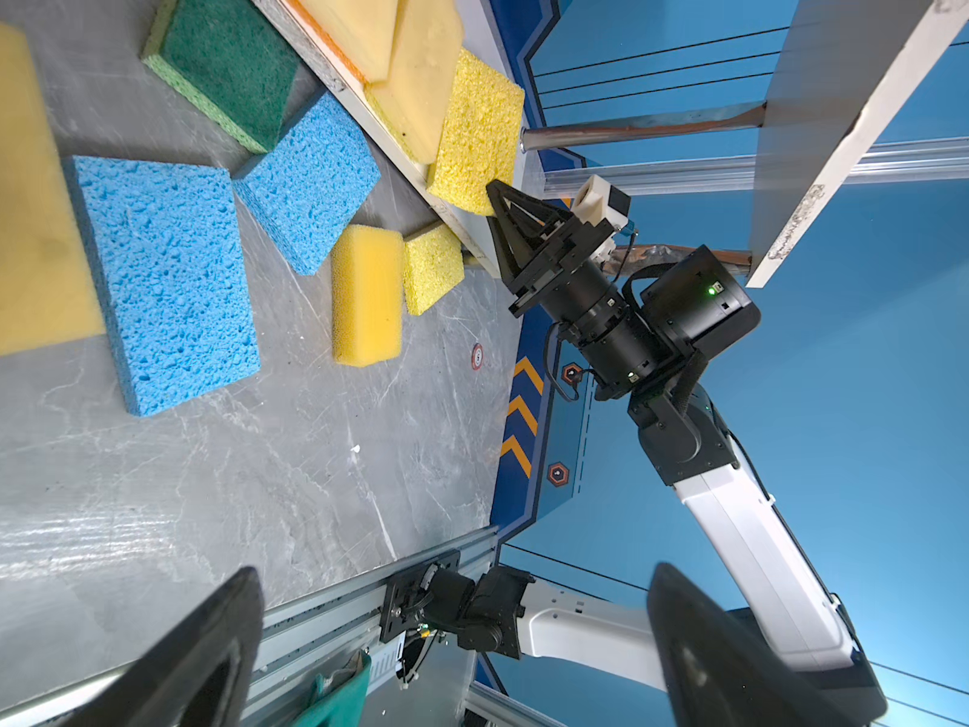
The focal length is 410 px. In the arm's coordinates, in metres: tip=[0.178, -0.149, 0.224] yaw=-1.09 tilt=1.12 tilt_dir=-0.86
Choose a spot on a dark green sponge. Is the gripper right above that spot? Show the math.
Dark green sponge: pixel (219, 54)
Going straight down, the gripper lands at: (23, 420)
Offset right in the picture ≈ 0.107 m
Offset up in the picture ≈ 0.168 m
Picture right, in the arm's axes = (cos(yaw), sin(yaw)) = (cos(-1.09), sin(-1.09)) = (0.462, -0.887)
Picture up, in the arm's axes = (-sin(yaw), cos(yaw)) = (0.887, 0.462)
Move = offset right * picture right + offset up * picture up = 0.107 * (0.462, -0.887) + 0.168 * (0.887, 0.462) = (0.198, -0.017) m
Goal = tip + move = (0.178, -0.149) + (0.198, -0.017) = (0.376, -0.166) m
Length of the move = sqrt(0.198^2 + (-0.017)^2) = 0.199 m
Lined up (within 0.02 m)? 0.199 >= 0.02, so no
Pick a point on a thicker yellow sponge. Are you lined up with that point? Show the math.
Thicker yellow sponge: pixel (433, 266)
Going straight down, the gripper lands at: (23, 420)
Offset right in the picture ≈ 0.347 m
Offset up in the picture ≈ 0.048 m
Picture right, in the arm's axes = (cos(yaw), sin(yaw)) = (cos(-1.09), sin(-1.09)) = (0.462, -0.887)
Picture up, in the arm's axes = (-sin(yaw), cos(yaw)) = (0.887, 0.462)
Move = offset right * picture right + offset up * picture up = 0.347 * (0.462, -0.887) + 0.048 * (0.887, 0.462) = (0.203, -0.286) m
Goal = tip + move = (0.178, -0.149) + (0.203, -0.286) = (0.381, -0.435) m
Length of the move = sqrt(0.203^2 + (-0.286)^2) = 0.351 m
Lined up (within 0.02 m)? 0.351 >= 0.02, so no
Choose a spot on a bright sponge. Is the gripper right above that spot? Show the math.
Bright sponge: pixel (154, 213)
Going straight down, the gripper lands at: (23, 420)
Offset right in the picture ≈ 0.062 m
Offset up in the picture ≈ 0.086 m
Picture right, in the arm's axes = (cos(yaw), sin(yaw)) = (cos(-1.09), sin(-1.09)) = (0.462, -0.887)
Picture up, in the arm's axes = (-sin(yaw), cos(yaw)) = (0.887, 0.462)
Move = offset right * picture right + offset up * picture up = 0.062 * (0.462, -0.887) + 0.086 * (0.887, 0.462) = (0.105, -0.015) m
Goal = tip + move = (0.178, -0.149) + (0.105, -0.015) = (0.283, -0.164) m
Length of the move = sqrt(0.105^2 + (-0.015)^2) = 0.106 m
Lined up (within 0.02 m)? 0.106 >= 0.02, so no
